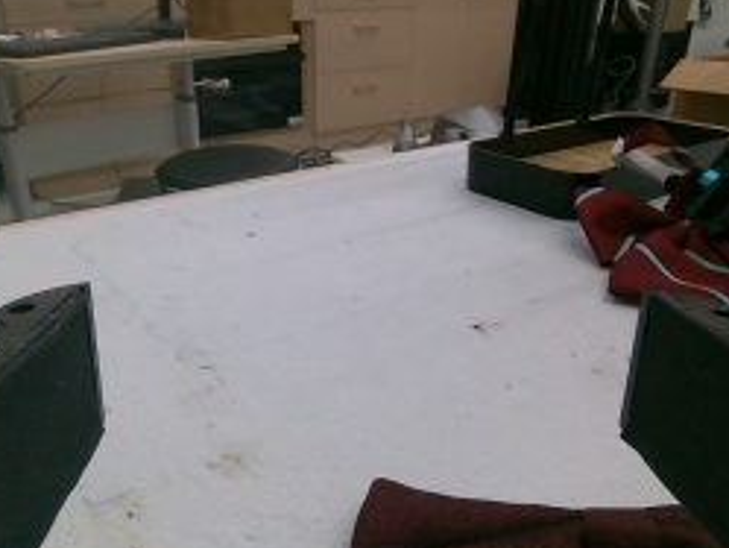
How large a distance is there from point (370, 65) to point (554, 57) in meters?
1.774

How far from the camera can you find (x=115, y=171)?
218.8 centimetres

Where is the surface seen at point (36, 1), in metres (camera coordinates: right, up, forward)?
(-1.150, 0.957, 2.129)

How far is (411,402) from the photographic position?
8.97 inches

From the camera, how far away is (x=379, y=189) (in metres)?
0.459

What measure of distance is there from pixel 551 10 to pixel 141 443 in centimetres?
144.1

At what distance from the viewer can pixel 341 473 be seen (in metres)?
0.193

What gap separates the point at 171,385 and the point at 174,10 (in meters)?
2.010

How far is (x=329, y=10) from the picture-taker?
2.871 meters

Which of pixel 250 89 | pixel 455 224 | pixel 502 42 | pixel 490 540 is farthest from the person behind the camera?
pixel 502 42

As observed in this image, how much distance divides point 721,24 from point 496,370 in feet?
11.878

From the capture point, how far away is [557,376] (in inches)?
9.68

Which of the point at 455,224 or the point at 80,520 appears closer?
the point at 80,520

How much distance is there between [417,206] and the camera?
425 millimetres

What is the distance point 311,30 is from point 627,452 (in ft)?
9.504

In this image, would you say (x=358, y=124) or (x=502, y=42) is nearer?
(x=358, y=124)

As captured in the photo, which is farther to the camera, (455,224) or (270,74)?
(270,74)

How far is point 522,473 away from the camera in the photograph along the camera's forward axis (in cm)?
19.7

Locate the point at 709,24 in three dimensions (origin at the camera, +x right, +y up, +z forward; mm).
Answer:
(1646, 1195, 3250)

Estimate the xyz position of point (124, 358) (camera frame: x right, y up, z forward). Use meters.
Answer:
(-0.096, -0.034, 0.245)

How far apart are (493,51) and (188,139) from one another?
2.125m

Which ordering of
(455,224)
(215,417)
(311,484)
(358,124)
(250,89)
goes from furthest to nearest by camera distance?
(358,124) → (250,89) → (455,224) → (215,417) → (311,484)

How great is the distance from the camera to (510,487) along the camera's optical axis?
191mm
